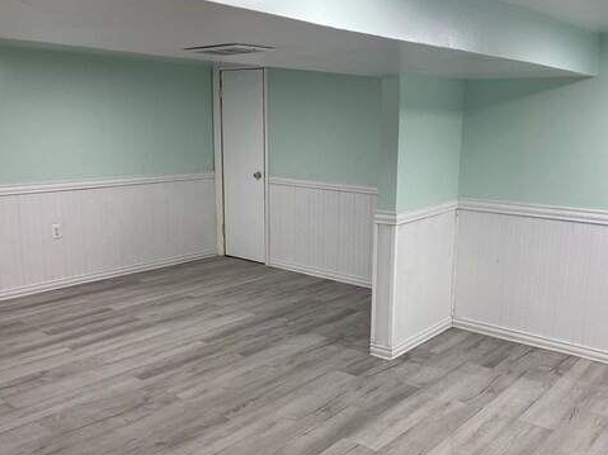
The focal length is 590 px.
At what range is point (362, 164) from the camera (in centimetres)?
495

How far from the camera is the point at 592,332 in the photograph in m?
3.55

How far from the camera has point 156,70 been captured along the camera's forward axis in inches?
216

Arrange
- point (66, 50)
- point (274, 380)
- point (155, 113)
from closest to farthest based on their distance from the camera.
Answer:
1. point (274, 380)
2. point (66, 50)
3. point (155, 113)

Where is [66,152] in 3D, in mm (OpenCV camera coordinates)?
(-1962, -619, 4957)

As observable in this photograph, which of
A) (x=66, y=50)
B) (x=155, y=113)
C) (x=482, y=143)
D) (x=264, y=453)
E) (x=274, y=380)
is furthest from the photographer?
(x=155, y=113)

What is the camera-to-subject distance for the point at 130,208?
542cm

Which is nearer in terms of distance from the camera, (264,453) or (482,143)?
(264,453)

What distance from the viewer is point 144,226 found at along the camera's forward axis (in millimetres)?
5558

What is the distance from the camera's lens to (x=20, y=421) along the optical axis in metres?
2.87

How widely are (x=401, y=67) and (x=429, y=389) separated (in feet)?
5.64

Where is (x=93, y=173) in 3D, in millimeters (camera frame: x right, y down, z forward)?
(-1813, -470, 5149)

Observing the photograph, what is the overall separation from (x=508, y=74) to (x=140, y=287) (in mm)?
3400

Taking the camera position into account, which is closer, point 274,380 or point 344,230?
point 274,380

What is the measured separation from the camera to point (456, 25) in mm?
2186

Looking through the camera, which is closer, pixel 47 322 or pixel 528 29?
pixel 528 29

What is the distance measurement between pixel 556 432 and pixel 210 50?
233 centimetres

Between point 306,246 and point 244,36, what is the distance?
362 centimetres

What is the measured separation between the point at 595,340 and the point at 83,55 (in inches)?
174

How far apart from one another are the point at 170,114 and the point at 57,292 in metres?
1.92

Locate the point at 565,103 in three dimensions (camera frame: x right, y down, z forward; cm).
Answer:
(159, -76, 352)

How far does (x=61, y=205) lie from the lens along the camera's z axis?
4.96m

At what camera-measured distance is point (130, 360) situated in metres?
3.57
